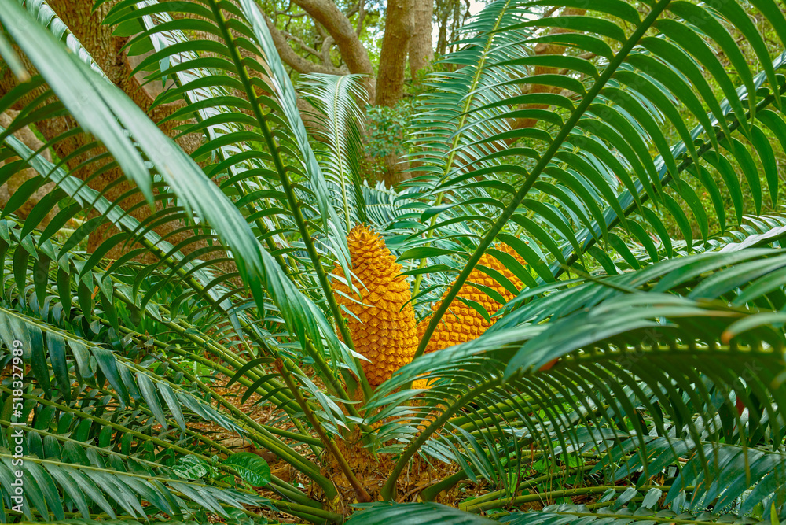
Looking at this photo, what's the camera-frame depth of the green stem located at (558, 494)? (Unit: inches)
Looks like 52.4 inches.
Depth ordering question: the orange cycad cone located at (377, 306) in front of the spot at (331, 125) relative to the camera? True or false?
true
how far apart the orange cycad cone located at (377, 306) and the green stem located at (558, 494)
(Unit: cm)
roughly 55.1 centimeters
